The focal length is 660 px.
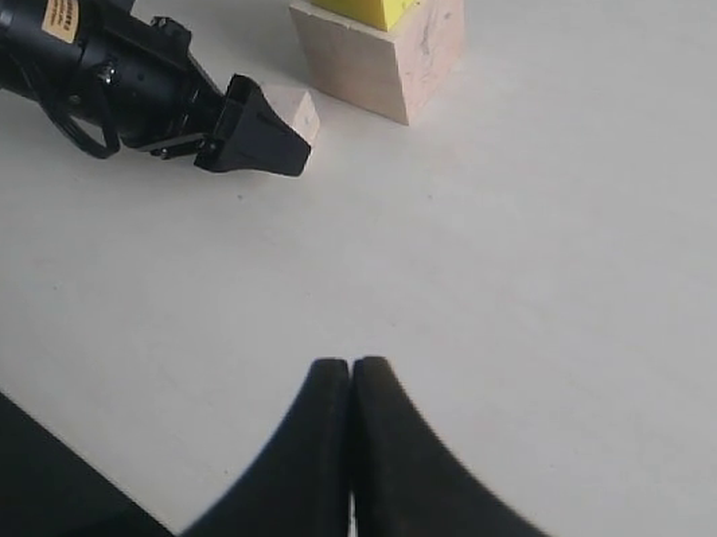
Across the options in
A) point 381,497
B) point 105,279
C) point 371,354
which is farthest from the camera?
point 105,279

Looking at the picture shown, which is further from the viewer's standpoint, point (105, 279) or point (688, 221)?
point (105, 279)

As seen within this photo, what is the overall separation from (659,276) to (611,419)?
0.085m

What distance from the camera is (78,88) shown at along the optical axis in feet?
1.055

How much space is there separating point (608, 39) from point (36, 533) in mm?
474

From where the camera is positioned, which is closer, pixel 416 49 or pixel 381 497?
pixel 381 497

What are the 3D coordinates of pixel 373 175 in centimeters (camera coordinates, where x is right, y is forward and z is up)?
(1.0, 43.8, 6.2)

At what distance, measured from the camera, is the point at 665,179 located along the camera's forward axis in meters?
0.397

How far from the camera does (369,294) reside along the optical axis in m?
0.400

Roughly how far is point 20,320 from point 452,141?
30.9cm

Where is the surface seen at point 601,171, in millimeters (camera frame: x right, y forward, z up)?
(148, 407, 59)

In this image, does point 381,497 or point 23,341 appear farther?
point 23,341

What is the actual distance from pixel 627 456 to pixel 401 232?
17.3 centimetres

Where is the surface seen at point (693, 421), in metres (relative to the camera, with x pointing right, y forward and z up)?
(0.163, 0.337, -0.074)

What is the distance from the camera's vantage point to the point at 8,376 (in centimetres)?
42.1

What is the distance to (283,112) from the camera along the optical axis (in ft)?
1.410

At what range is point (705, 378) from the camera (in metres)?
0.344

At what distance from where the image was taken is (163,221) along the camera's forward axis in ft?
1.487

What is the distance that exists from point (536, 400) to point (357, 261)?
13.1 centimetres

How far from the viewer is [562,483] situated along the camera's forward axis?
335mm

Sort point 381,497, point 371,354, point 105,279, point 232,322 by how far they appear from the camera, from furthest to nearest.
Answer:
point 105,279 → point 232,322 → point 371,354 → point 381,497

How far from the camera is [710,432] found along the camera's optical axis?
1.093 feet

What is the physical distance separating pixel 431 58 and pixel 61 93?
23.0cm
